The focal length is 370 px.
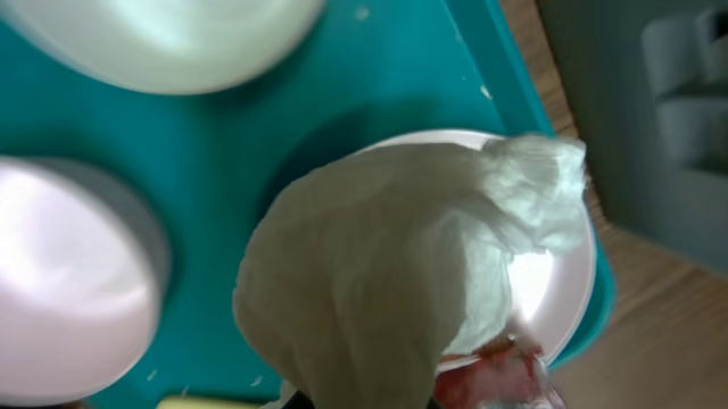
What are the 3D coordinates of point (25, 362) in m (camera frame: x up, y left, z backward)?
(-0.079, 0.170, -0.184)

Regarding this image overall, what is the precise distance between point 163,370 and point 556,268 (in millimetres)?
251

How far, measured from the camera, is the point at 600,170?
204 millimetres

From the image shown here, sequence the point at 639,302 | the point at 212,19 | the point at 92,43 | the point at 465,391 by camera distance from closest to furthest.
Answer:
1. the point at 92,43
2. the point at 212,19
3. the point at 465,391
4. the point at 639,302

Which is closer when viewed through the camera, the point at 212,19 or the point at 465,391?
the point at 212,19

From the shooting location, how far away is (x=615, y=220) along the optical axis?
216 mm

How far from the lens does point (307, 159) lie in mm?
192

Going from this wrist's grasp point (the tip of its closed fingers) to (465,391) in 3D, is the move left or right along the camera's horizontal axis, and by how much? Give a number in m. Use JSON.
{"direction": "right", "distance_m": 0.056}

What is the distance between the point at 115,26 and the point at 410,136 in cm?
12.7

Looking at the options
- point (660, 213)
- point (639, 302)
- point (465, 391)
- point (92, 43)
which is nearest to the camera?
point (92, 43)

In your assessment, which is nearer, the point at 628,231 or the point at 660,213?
the point at 660,213

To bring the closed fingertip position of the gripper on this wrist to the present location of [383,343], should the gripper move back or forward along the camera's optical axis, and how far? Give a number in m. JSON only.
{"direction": "back", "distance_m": 0.018}

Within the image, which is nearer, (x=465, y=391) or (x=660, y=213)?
(x=660, y=213)

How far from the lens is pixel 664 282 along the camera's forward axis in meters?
0.244

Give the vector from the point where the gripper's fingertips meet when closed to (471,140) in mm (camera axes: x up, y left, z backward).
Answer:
(65, -51, -79)

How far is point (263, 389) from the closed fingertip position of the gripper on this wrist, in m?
0.183

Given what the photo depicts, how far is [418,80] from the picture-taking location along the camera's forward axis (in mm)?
183

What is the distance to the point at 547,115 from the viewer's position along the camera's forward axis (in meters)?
0.196

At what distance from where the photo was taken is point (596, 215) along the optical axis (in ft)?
0.733

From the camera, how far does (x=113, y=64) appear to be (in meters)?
0.131

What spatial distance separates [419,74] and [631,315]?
22.2cm

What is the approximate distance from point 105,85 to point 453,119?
0.554 feet

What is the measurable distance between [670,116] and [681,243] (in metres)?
0.070

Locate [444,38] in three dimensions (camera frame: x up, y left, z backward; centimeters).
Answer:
(8.1, -3.8, -17.7)

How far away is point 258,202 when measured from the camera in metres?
0.197

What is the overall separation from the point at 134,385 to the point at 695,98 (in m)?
0.323

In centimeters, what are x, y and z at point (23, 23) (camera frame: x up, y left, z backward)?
(6.0, 11.2, -12.0)
